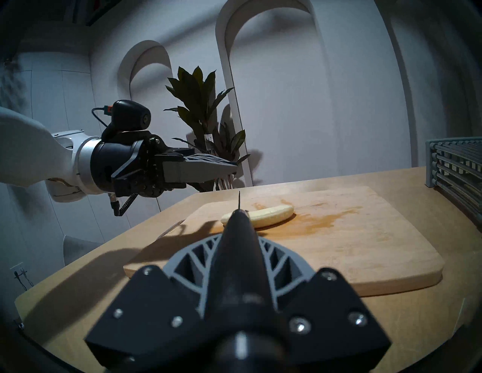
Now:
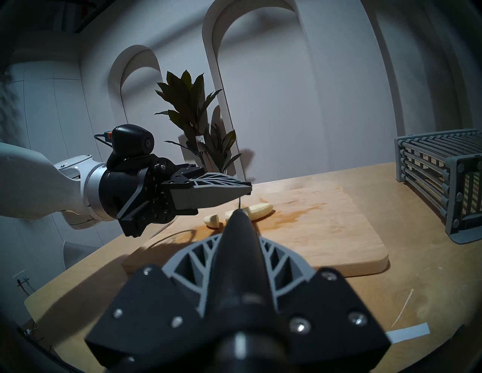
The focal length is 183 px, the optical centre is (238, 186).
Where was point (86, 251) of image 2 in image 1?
[87, 247]
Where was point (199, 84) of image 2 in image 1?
[210, 81]
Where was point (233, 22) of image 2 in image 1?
[247, 21]
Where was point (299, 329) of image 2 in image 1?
on the gripper
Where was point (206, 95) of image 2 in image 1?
[217, 94]
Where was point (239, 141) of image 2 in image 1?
[248, 142]
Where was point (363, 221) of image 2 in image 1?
[410, 228]
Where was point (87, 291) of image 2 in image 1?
[81, 297]
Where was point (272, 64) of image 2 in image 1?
[285, 64]
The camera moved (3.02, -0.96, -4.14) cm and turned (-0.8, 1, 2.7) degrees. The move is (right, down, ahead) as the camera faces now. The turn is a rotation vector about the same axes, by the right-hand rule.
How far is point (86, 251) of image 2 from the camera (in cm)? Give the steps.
Same point in image 1: (87, 247)
Lens distortion: too large to triangulate
Depth ≈ 168.8 cm
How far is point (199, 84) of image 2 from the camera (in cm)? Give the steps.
Same point in image 1: (210, 81)
Lens distortion: too large to triangulate
Depth ≈ 128.6 cm
